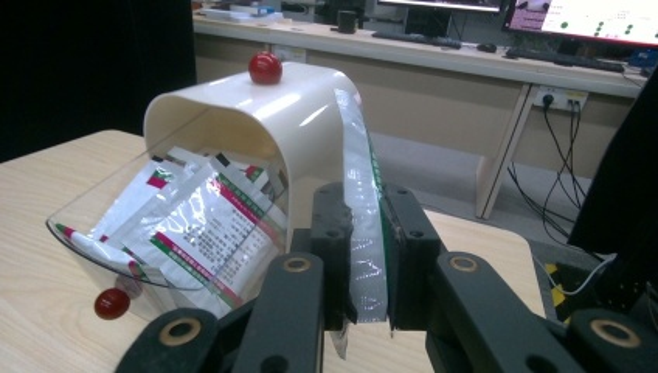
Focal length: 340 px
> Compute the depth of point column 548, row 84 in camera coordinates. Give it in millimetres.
1249
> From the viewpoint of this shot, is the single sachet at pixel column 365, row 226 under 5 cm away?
No.
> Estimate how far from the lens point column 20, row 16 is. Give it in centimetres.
85.9
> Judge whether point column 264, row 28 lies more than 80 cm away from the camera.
Yes.
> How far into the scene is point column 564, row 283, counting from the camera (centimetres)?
127.1
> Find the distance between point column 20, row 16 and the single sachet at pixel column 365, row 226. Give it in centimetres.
119.1
